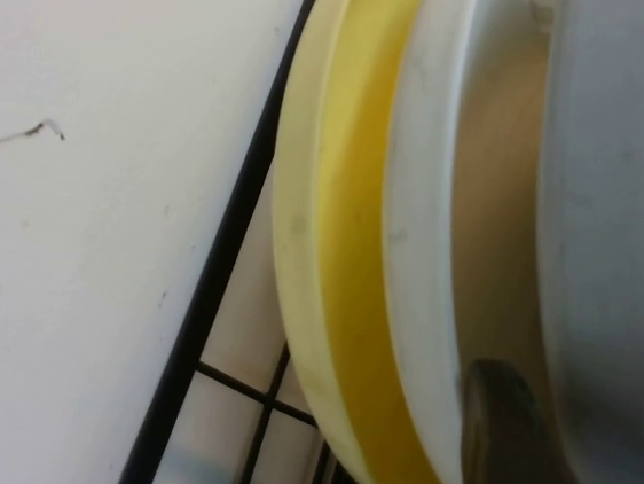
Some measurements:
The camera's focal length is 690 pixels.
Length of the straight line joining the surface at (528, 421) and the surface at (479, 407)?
I get 7 mm.
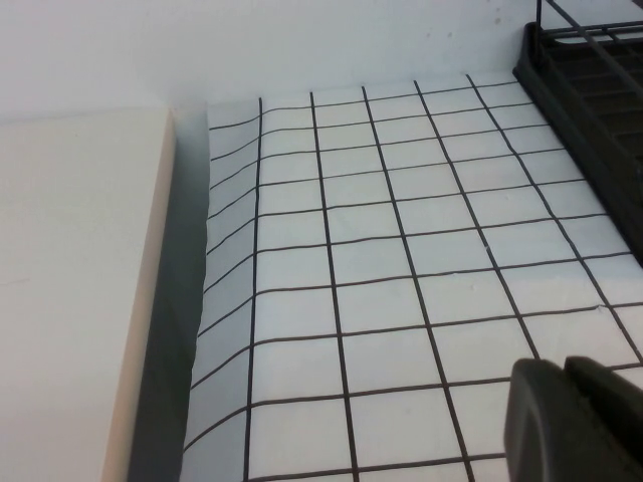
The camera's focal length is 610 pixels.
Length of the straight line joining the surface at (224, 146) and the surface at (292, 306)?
I get 226 mm.
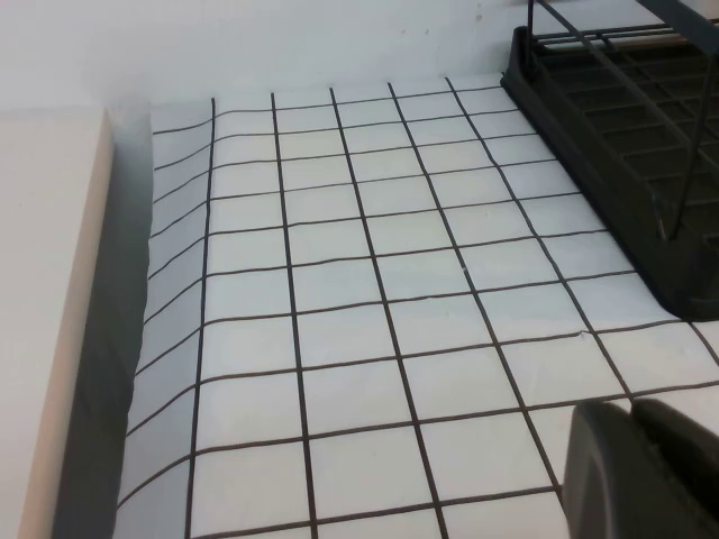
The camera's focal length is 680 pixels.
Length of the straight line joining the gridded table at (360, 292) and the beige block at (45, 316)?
I get 182 mm.
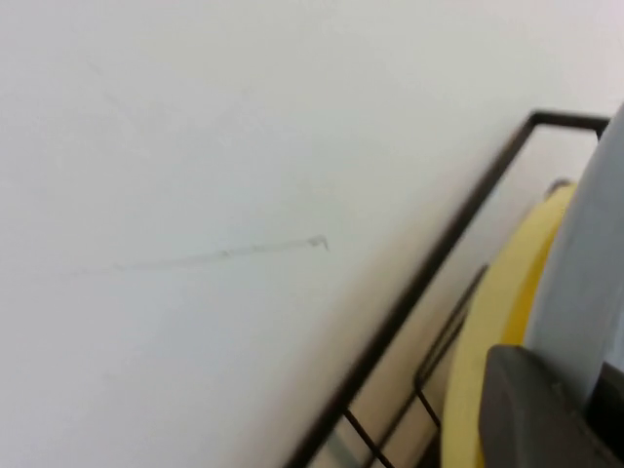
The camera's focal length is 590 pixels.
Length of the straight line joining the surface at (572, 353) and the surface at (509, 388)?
I get 13 mm.
